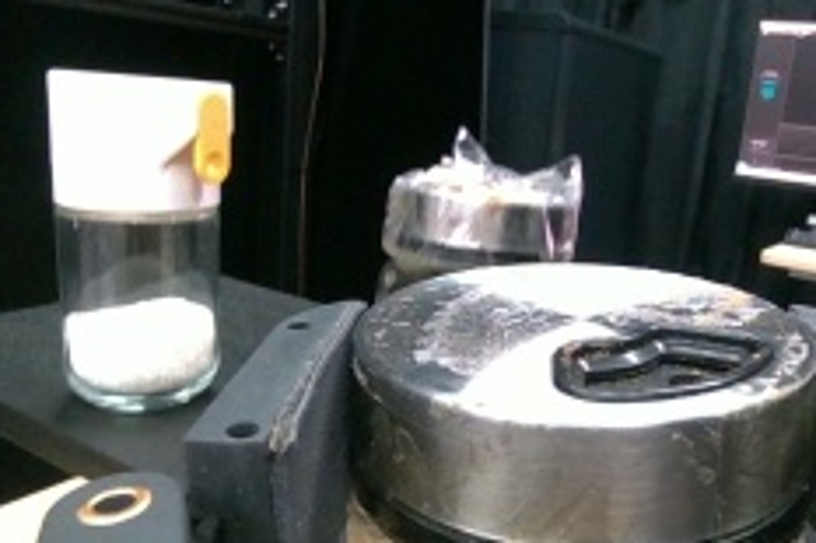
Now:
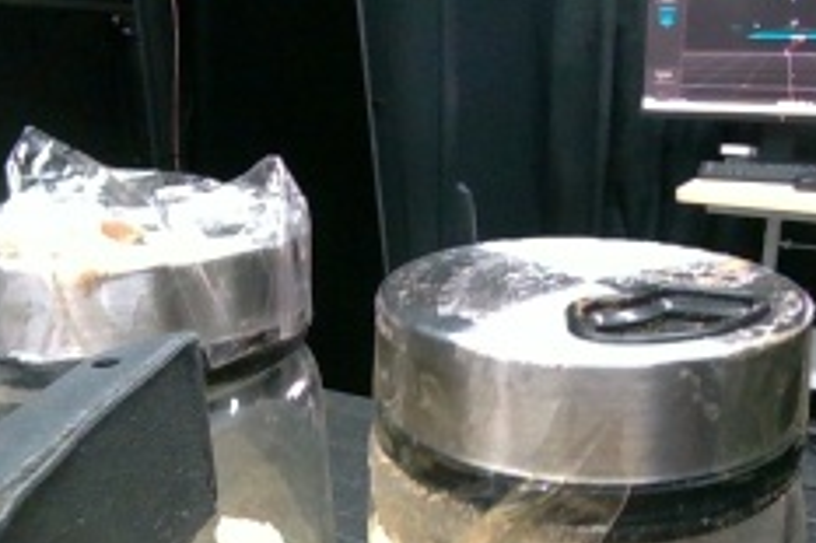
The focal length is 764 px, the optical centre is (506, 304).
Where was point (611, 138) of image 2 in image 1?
[700, 199]
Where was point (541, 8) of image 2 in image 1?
[647, 71]
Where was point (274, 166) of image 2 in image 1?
[573, 162]
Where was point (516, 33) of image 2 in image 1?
[622, 91]
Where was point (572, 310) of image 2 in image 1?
moved
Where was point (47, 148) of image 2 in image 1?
[465, 139]
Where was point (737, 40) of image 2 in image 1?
out of view
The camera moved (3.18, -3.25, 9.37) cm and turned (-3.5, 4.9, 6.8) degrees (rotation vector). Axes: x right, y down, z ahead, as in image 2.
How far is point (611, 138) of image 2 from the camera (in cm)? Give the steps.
Same point in image 1: (700, 199)
Lens distortion: small
With the camera's turn undone = (700, 199) rotated by (3.5, -4.9, -6.8) degrees = (617, 135)
Parallax in x = 617 - 611 = 6 px, too small to triangulate
Depth by eye ~ 202.8 cm
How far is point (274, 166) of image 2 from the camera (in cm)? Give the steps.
Same point in image 1: (573, 162)
Lens distortion: small
With the camera's turn undone = (573, 162) rotated by (3.5, -4.9, -6.8) degrees = (488, 111)
Parallax in x = 488 - 274 = 214 px
Pixels from centre = 488 - 506 = -18 px
Depth = (focal length * move right - pixels from centre * move ahead) / parallax = (764 * 3.18 - (-18) * 9.37) / 214 = (2429.52 - (-168.66)) / 214 = 2598.18 / 214 = 12.1 cm
